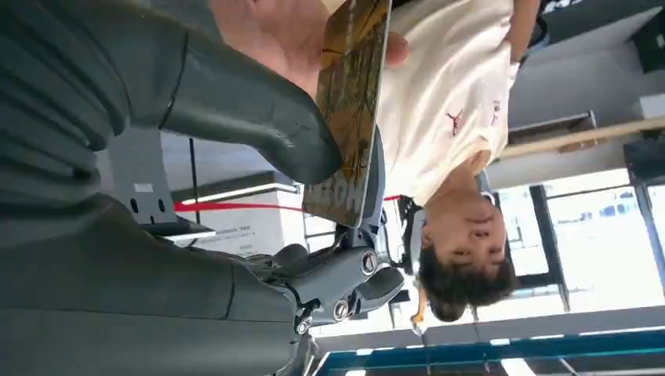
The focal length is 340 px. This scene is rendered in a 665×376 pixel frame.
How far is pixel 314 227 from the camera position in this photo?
503.8cm

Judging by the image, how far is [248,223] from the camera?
433.9 cm

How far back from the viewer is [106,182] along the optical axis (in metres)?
1.031
